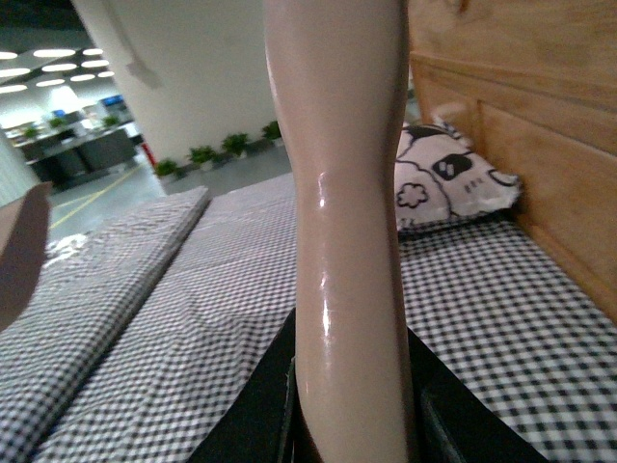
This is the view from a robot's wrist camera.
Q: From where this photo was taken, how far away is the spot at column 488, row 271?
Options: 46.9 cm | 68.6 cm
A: 68.6 cm
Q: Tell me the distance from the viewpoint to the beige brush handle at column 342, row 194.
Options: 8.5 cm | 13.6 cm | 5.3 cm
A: 8.5 cm
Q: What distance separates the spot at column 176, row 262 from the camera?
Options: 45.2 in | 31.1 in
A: 45.2 in
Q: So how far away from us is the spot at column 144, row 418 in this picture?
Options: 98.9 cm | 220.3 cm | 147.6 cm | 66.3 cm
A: 66.3 cm
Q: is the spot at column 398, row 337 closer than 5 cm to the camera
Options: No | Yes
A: No
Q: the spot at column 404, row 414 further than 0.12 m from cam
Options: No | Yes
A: No
